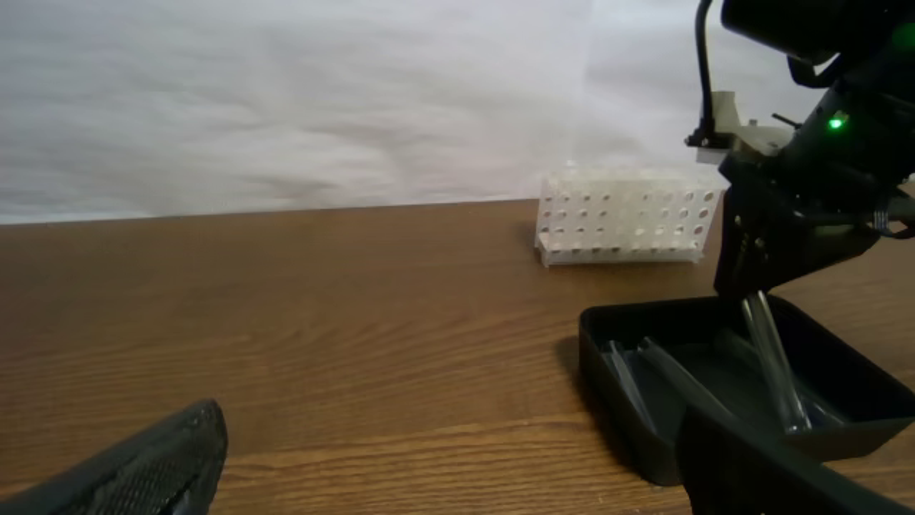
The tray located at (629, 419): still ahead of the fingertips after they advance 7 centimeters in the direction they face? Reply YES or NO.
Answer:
YES
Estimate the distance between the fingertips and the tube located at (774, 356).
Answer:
about 31.6 centimeters
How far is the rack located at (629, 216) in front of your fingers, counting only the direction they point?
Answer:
about 38.7 centimeters
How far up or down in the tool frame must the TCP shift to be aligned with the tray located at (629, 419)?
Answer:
down by 13.9 centimeters
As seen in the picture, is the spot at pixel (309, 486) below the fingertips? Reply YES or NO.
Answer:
YES
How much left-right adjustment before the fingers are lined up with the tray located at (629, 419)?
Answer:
right by 10.7 centimeters
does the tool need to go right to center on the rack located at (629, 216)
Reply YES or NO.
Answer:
YES
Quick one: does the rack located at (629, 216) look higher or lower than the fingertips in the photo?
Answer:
higher
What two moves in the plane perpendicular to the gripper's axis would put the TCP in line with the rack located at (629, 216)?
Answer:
right by 17.8 centimeters, then down by 10.0 centimeters
